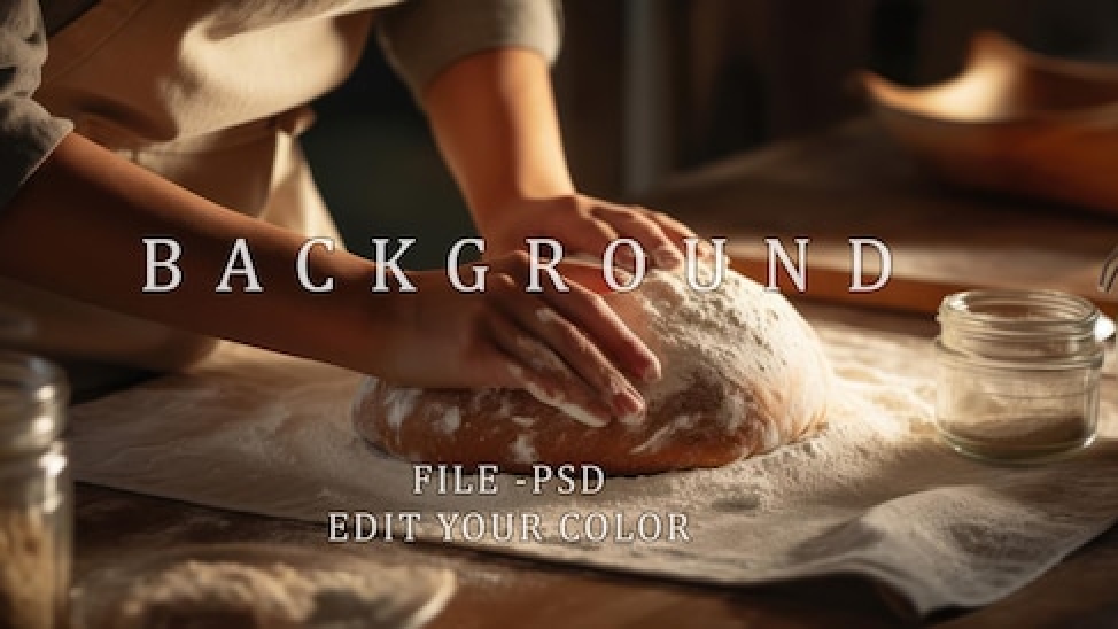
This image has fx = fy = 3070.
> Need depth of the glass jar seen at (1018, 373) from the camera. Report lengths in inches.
65.3 inches.
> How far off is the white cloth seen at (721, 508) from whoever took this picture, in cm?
157.6 centimeters.
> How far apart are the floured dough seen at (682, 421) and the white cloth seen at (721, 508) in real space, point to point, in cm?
5.9 centimeters.
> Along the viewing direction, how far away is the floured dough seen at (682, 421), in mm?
1612 millimeters.
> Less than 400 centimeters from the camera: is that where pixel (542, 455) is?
Yes.
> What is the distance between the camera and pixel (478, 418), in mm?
1623 millimeters.
